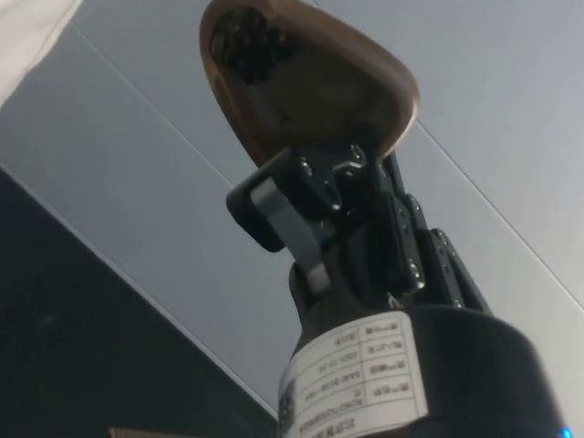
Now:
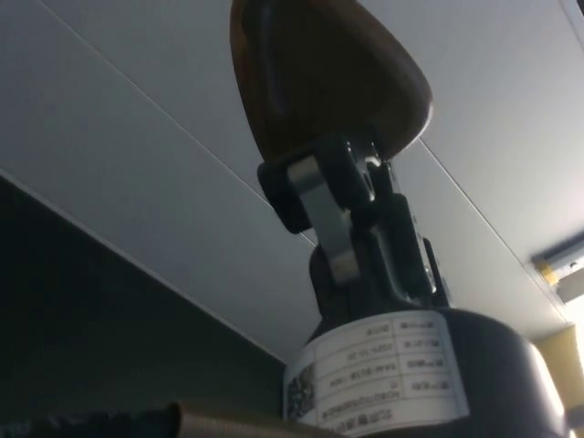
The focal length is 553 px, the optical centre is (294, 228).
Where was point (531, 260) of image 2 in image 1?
out of view
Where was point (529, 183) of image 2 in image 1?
out of view
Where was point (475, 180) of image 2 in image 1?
out of view
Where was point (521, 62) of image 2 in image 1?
out of view
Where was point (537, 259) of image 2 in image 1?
out of view
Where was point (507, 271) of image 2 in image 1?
out of view
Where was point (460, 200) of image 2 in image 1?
out of view
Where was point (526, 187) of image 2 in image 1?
out of view
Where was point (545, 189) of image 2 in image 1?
out of view
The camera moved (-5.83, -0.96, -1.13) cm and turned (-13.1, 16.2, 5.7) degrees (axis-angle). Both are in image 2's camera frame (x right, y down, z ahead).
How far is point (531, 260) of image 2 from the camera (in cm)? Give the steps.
Match in image 1: out of view, so can't triangulate
Depth ≈ 88.6 cm
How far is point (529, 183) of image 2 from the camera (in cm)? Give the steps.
Match in image 1: out of view, so can't triangulate
Depth ≈ 76.9 cm
